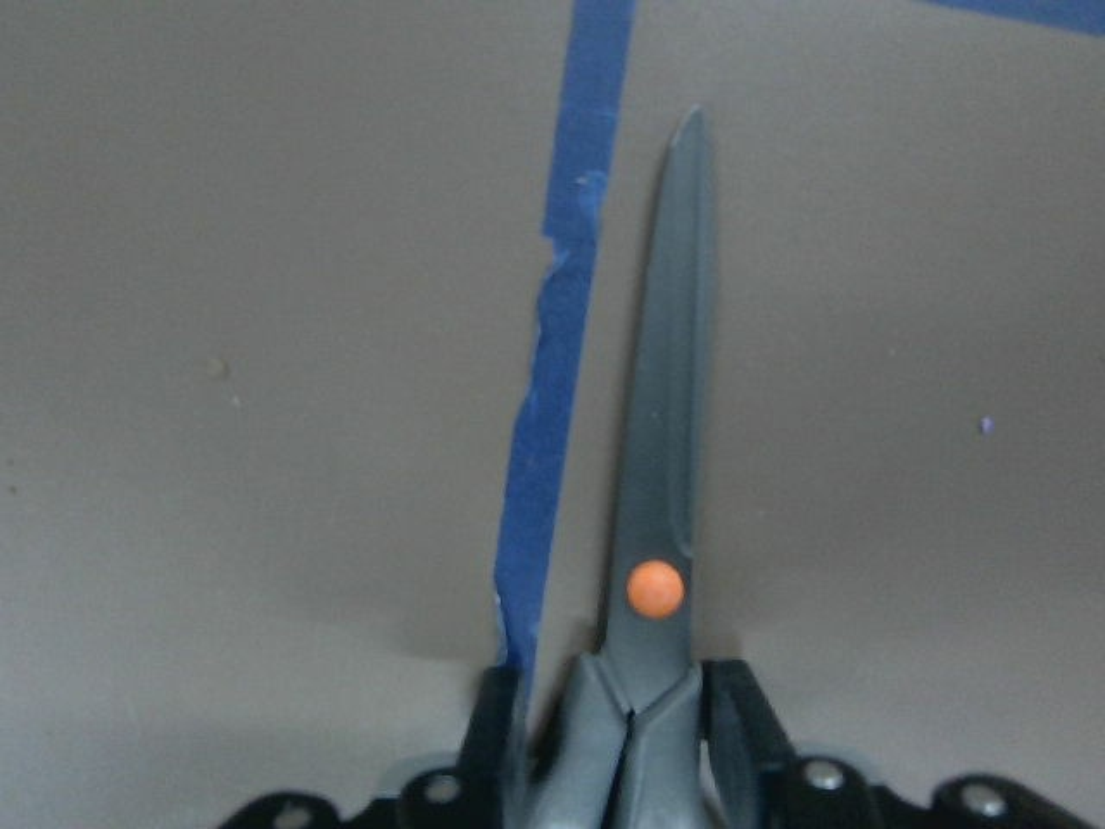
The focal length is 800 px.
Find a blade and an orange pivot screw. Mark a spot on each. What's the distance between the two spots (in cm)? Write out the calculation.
Blade: at (646, 651), depth ≈ 14.5 cm
Orange pivot screw: at (653, 588), depth ≈ 14.4 cm
Offset in the image plane ≈ 1.2 cm
Depth offset = 14.5 - 14.4 = 0.1 cm
Straight-line distance = sqrt(offset in the image plane^2 + depth offset^2) = sqrt(1.2^2 + 0.1^2) = 1.2 cm
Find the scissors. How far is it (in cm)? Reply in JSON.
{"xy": [615, 764], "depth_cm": 14.5}
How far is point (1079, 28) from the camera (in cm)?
13.7
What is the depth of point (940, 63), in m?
0.137
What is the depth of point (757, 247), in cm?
14.0
